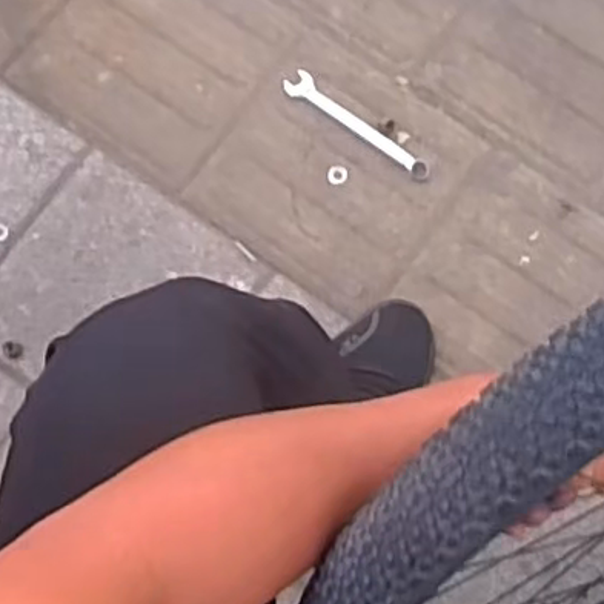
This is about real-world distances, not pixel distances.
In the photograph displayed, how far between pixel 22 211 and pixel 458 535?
789 mm

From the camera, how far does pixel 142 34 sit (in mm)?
1105

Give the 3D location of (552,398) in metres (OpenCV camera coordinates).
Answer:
(0.103, 0.040, 0.380)

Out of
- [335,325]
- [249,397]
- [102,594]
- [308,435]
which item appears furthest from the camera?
[335,325]

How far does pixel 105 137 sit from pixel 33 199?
10.2cm

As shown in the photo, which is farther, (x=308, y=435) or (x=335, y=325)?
(x=335, y=325)

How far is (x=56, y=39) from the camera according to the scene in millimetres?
1116

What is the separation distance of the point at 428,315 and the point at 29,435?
0.559 m

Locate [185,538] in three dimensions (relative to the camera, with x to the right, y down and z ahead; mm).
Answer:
(-50, 105, 429)

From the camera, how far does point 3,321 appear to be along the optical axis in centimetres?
105.2

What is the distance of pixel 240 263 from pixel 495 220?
10.91 inches

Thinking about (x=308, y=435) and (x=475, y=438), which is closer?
(x=475, y=438)

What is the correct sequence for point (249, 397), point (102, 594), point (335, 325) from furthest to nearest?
point (335, 325) → point (249, 397) → point (102, 594)

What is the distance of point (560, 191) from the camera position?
101.2cm

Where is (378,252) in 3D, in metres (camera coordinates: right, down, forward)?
(0.084, -0.053, 1.026)

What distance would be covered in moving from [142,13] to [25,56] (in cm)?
13.7

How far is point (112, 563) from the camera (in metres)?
0.396

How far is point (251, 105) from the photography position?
3.501 ft

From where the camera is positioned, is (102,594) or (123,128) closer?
(102,594)

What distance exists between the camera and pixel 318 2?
3.587 ft

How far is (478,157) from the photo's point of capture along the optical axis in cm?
102.6

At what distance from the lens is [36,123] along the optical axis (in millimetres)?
1109

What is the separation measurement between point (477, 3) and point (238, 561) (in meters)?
0.806
